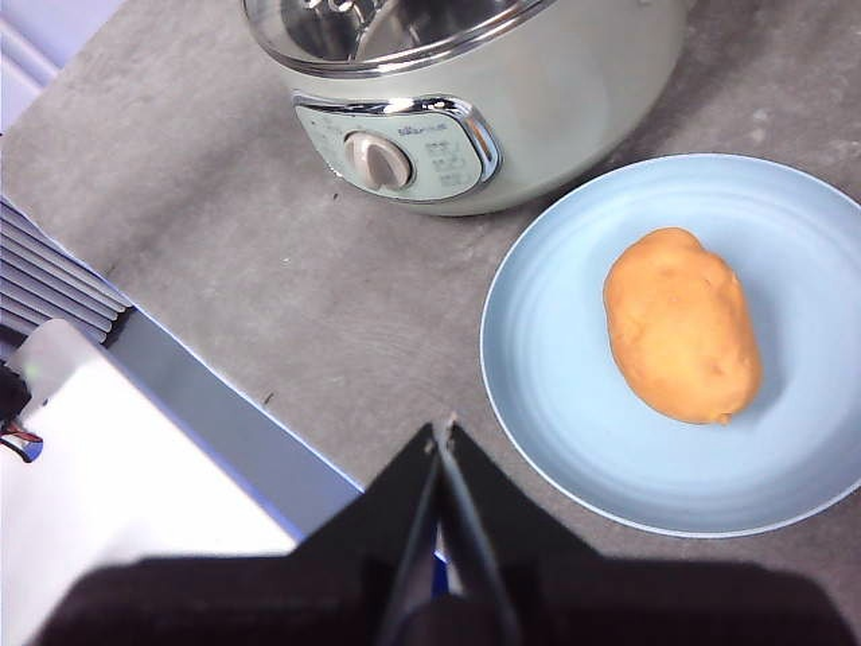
(1) Does a push to the left in the image carry the sage-green steamer away from or toward the orange-brown potato?
Solution: away from
(2) Which image half, right or left, should the arm drop a lid in so it shares a side with the orange-brown potato?
Solution: right
